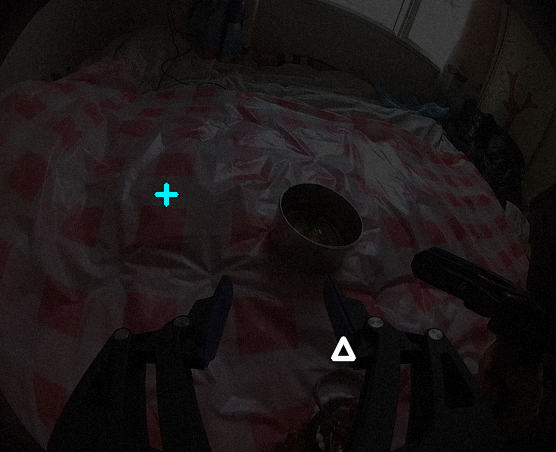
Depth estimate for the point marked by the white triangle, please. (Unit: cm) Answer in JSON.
{"estimate_cm": 7.9}
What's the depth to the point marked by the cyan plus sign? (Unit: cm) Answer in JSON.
{"estimate_cm": 23.3}
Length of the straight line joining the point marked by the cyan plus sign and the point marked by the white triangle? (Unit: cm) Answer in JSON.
{"estimate_cm": 24.1}
